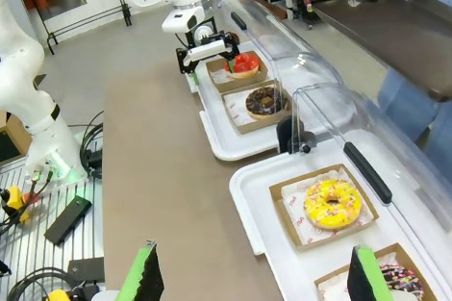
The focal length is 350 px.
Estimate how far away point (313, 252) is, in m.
0.520
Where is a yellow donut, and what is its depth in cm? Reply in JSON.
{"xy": [332, 200], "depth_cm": 55.3}
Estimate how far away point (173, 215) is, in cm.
62.7
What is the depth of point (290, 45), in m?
0.636
